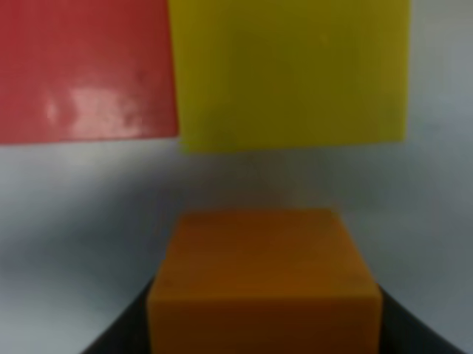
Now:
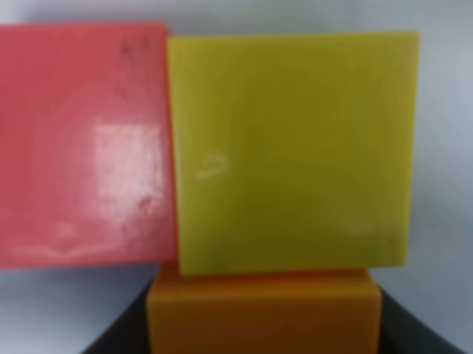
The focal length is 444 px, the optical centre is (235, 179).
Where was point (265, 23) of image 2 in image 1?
out of view
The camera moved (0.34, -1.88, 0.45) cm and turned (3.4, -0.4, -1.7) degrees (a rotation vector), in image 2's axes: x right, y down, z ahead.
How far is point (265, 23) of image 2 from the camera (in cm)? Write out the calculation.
In image 1: out of view, so can't triangulate
Depth ≈ 10.6 cm
